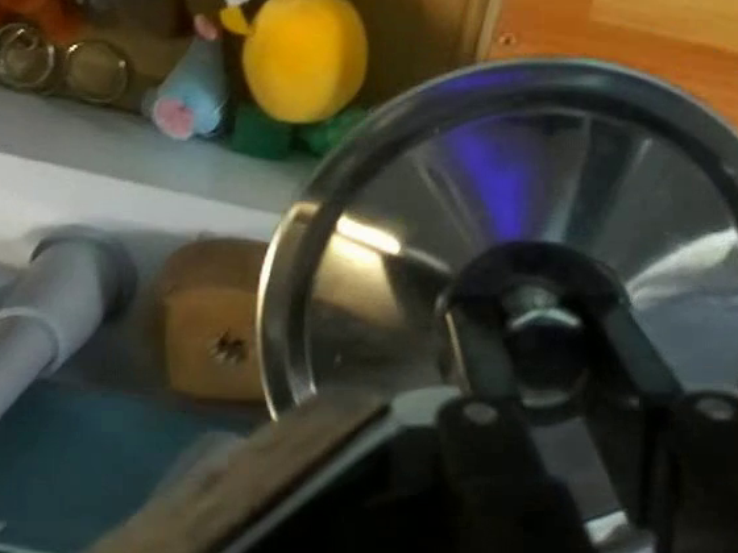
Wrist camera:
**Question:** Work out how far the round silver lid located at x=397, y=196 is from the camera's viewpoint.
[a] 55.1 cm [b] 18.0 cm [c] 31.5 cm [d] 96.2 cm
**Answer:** b

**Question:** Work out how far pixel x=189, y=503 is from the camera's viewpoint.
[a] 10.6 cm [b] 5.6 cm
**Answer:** a

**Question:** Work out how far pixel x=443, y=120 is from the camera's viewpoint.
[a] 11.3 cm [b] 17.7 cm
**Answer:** b

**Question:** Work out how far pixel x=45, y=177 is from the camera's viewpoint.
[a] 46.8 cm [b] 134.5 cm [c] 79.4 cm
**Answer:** a

